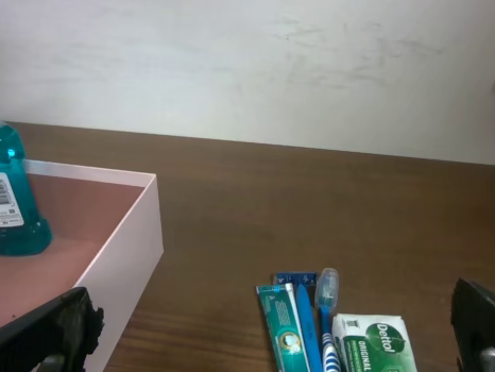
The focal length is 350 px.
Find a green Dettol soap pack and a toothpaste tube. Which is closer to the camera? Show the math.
Green Dettol soap pack: at (371, 335), depth ≈ 25.1 cm
Toothpaste tube: at (276, 296), depth ≈ 30.5 cm
Comparison: 25.1 < 30.5
Closer: green Dettol soap pack
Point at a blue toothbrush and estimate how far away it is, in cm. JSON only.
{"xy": [328, 282], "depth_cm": 30.6}
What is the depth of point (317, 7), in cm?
52.7
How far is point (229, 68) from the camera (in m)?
0.58
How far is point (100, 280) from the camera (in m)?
0.22
